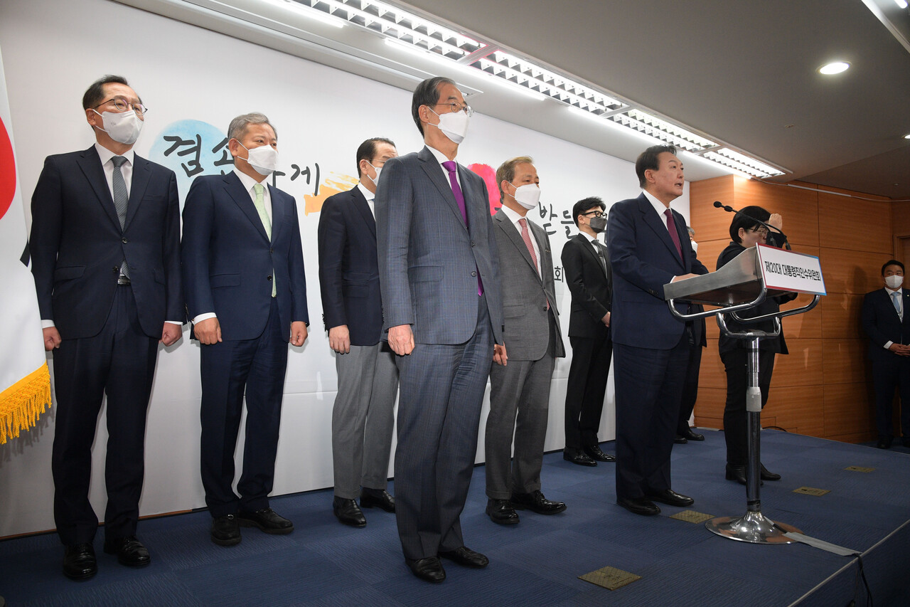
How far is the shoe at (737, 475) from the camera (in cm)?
347.8
